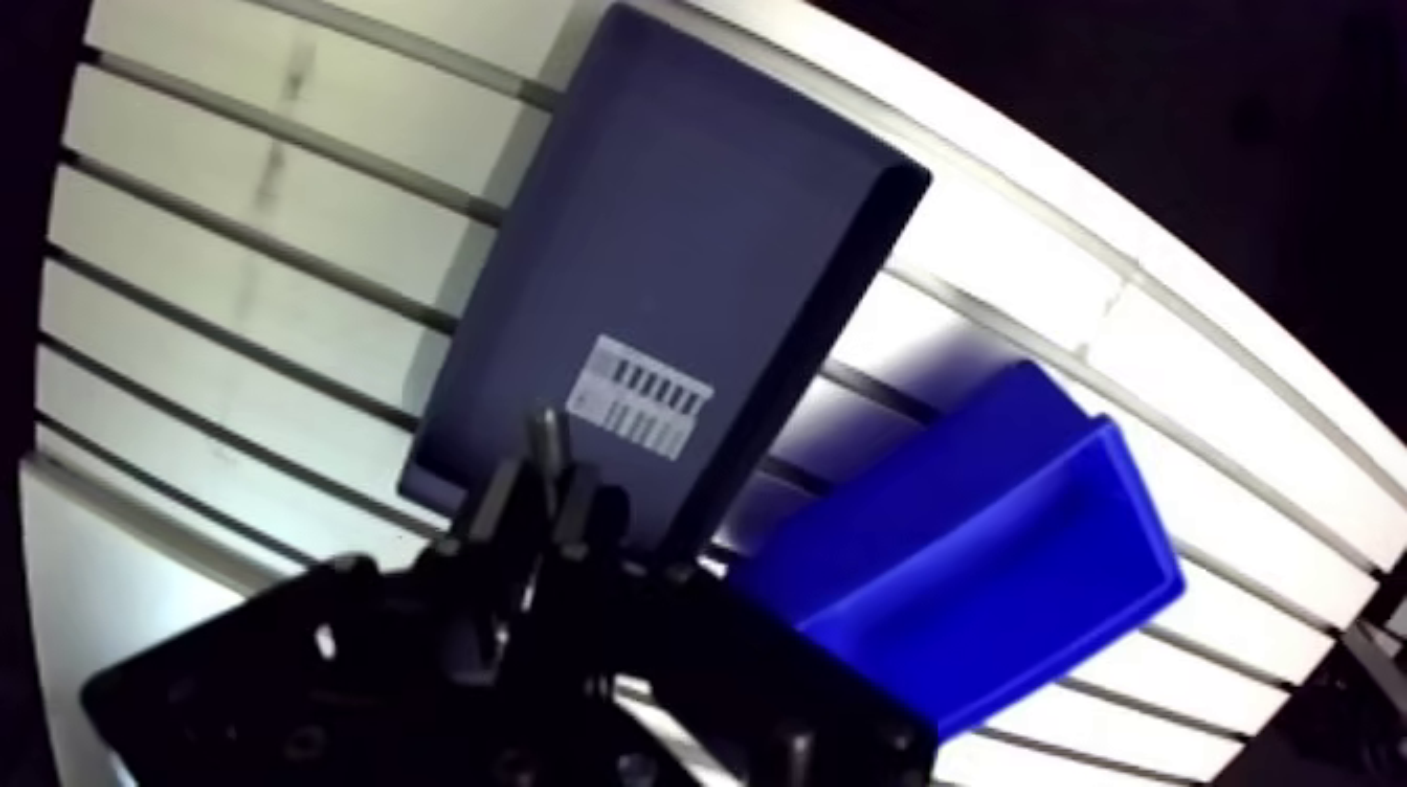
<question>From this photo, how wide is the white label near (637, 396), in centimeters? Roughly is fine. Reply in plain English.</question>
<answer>Side to side, the width of the white label near (637, 396) is about 4 cm.</answer>
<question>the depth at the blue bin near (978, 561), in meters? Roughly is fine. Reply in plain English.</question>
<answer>The estimated depth of the blue bin near (978, 561) from the camera is 0.36 m.</answer>
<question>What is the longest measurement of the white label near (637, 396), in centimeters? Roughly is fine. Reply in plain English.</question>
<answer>The estimate for the length of the white label near (637, 396) is 5 cm.</answer>
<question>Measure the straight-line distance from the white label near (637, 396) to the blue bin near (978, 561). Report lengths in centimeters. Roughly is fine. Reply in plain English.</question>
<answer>The distance from the white label near (637, 396) to the blue bin near (978, 561) is 18 cm.</answer>
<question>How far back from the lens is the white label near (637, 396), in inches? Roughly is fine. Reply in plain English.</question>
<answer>From where the picture was taken, the white label near (637, 396) is about 13 in away.</answer>
